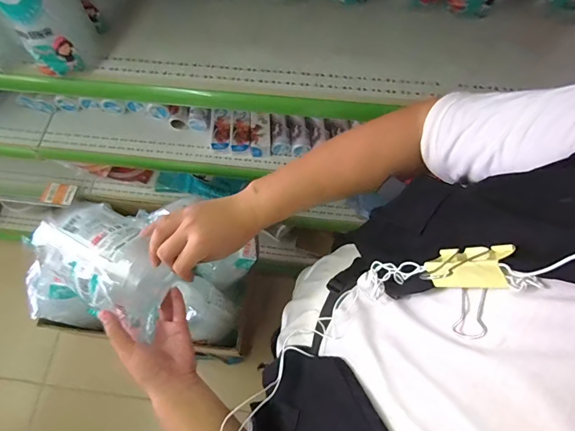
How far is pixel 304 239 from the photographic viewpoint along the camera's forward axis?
1.50m

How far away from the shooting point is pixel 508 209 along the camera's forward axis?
25.8 cm

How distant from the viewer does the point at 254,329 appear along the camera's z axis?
1.63m

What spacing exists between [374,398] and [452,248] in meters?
0.12

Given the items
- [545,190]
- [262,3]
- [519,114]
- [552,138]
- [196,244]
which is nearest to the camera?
[545,190]

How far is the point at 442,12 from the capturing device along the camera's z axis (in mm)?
733

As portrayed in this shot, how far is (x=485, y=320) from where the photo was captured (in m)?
0.23

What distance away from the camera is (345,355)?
323mm

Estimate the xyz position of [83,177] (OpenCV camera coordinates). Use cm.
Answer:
(-73.2, -13.5, 126.5)

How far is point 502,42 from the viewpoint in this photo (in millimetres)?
760

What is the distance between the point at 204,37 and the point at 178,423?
74.1 cm

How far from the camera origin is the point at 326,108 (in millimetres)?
650

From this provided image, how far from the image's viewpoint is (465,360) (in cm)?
22.5

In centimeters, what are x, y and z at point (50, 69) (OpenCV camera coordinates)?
(-42.2, -25.9, 62.7)

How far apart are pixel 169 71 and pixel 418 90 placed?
45.2 centimetres

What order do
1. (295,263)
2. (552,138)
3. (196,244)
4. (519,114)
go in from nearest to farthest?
(552,138) < (519,114) < (196,244) < (295,263)

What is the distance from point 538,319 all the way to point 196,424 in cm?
38.1

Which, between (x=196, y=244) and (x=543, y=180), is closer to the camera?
(x=543, y=180)

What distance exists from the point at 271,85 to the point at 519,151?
446 millimetres

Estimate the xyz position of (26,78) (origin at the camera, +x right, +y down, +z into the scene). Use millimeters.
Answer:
(-509, -266, 683)

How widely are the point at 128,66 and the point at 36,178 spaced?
0.86 meters

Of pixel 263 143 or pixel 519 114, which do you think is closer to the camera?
pixel 519 114

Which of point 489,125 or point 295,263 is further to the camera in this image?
point 295,263
